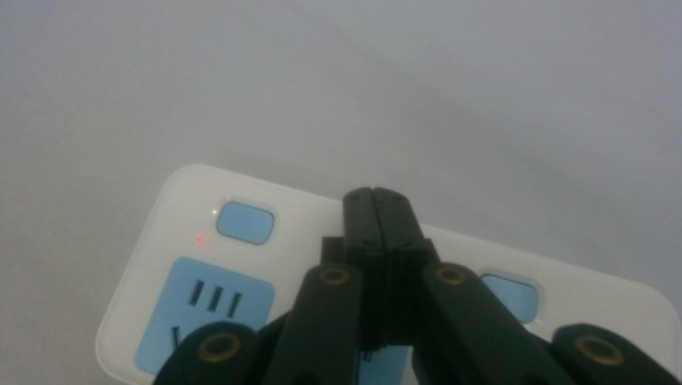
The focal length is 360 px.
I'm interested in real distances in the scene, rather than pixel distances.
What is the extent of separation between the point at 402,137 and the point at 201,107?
92 millimetres

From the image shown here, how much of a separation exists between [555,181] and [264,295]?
12.7cm

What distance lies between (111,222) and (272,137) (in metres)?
0.08

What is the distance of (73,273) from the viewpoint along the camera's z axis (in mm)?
143

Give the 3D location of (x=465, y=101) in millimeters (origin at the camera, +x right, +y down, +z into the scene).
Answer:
(56, -41, 162)

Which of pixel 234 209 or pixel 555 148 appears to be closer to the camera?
pixel 234 209

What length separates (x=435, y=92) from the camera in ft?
0.54

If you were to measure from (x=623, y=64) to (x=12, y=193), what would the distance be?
28.0 centimetres

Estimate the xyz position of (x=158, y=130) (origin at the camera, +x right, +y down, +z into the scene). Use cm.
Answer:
(-8.2, -2.8, 16.0)

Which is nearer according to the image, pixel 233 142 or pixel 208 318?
pixel 208 318

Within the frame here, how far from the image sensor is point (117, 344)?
10.6 centimetres

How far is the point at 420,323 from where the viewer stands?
2.79 inches

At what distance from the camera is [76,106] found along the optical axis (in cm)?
16.5

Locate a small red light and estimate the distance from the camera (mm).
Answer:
(203, 239), 115 mm

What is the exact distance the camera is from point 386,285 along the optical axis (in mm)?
78

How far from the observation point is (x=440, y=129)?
6.24 inches

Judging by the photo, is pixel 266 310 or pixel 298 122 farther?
pixel 298 122

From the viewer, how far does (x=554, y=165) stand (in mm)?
153
